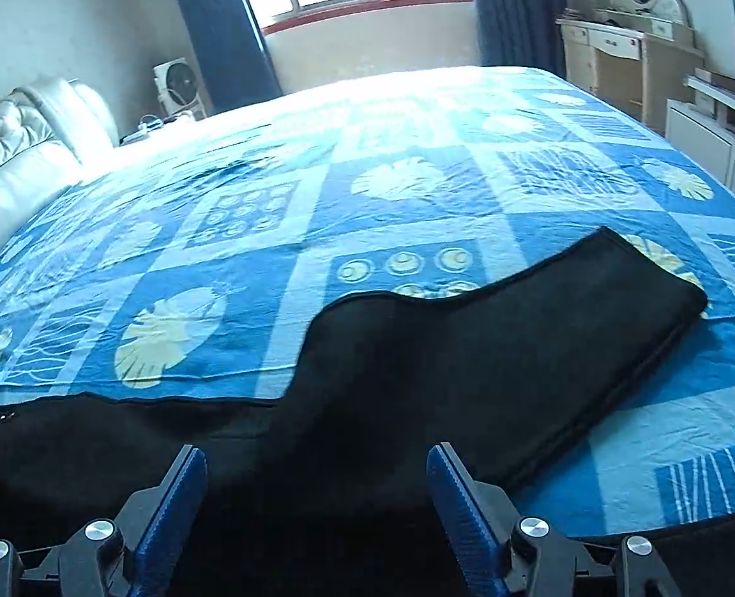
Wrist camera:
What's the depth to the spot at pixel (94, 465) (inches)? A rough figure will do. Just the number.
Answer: 8
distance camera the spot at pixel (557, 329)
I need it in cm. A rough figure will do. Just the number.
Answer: 25
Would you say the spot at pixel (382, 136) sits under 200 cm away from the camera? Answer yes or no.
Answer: yes
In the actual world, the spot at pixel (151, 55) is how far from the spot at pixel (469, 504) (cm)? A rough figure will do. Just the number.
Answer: 307
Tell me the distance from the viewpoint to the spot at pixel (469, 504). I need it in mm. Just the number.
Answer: 81
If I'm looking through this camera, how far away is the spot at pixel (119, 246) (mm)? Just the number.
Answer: 542
